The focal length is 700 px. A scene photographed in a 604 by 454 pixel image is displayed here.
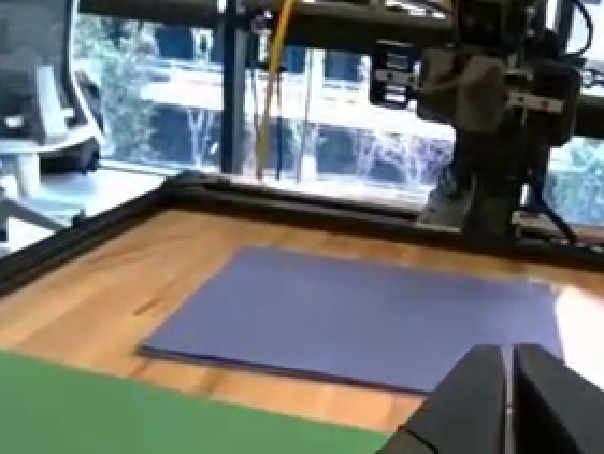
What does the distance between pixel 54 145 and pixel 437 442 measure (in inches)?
112.13

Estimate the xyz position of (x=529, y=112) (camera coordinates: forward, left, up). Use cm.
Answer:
(58.1, -19.6, 9.9)

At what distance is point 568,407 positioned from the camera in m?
0.076

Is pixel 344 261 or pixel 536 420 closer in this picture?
pixel 536 420

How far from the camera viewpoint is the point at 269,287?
0.618 m

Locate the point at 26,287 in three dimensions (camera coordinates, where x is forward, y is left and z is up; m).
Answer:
(0.606, 0.214, -0.049)

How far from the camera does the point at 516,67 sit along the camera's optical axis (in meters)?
0.590

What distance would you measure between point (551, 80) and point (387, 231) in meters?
0.267

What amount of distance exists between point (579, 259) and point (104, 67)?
3.312 m

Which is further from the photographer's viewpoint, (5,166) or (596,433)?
(5,166)

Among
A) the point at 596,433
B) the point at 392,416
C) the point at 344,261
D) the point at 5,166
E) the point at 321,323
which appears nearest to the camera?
the point at 596,433

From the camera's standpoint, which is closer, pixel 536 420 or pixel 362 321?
pixel 536 420

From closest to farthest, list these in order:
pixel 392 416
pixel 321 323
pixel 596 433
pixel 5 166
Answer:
pixel 596 433, pixel 392 416, pixel 321 323, pixel 5 166

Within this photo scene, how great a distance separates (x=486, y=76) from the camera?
1.816 ft

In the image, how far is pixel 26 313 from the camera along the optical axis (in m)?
0.562

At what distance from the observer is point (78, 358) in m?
0.498

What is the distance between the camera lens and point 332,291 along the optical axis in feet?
2.035

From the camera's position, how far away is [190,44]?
3.555 m

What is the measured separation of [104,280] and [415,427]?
22.91 inches

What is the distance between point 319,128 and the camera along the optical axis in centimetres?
311.8

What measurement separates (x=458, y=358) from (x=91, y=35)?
136.91 inches

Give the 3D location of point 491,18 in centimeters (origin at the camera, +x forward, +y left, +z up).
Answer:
(58.3, -16.1, 17.9)

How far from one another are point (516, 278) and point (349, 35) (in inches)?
15.03
